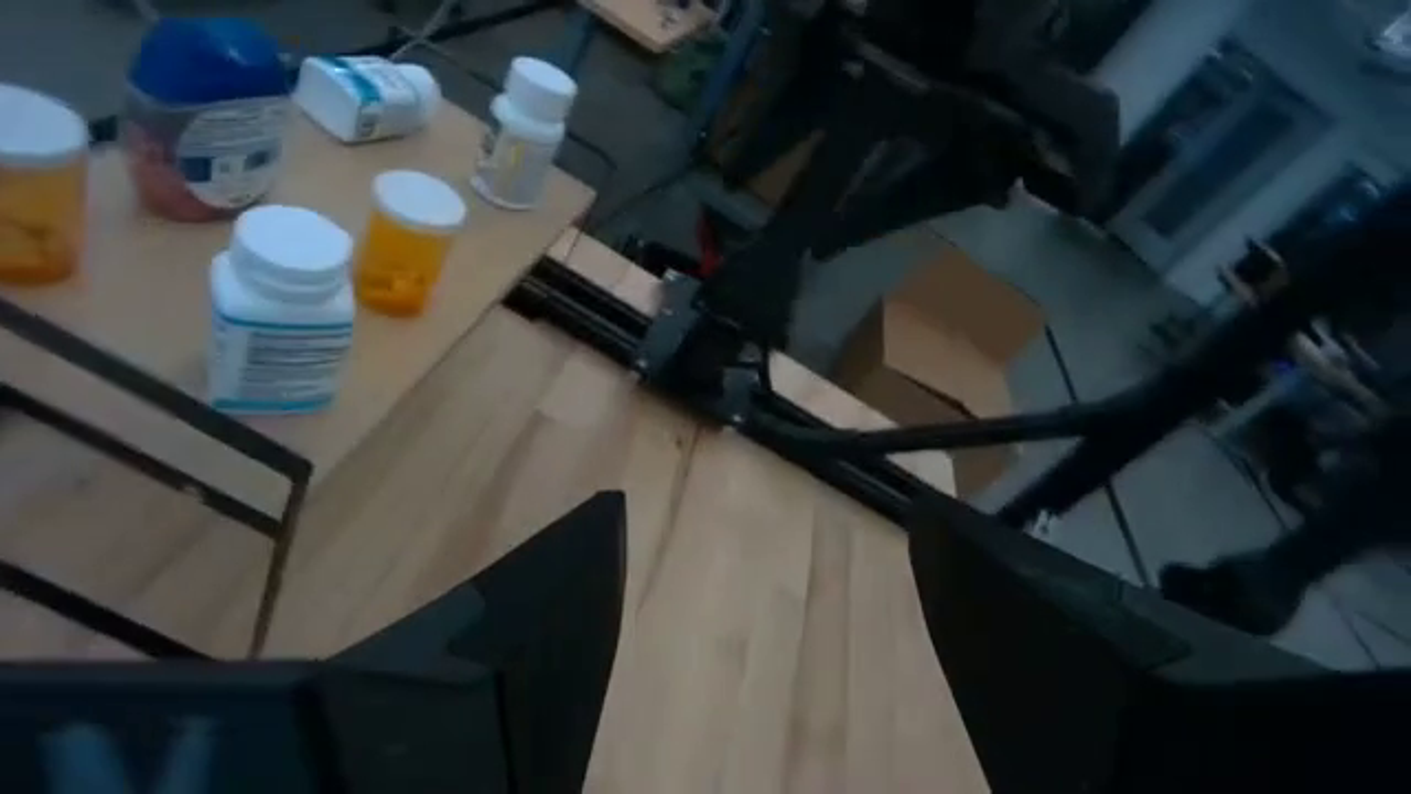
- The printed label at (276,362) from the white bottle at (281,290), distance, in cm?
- Roughly 3.7 cm.
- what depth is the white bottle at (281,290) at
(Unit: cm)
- Roughly 26.4 cm.
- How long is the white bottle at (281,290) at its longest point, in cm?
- Roughly 8.7 cm.
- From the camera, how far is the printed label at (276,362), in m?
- Roughly 0.285 m.
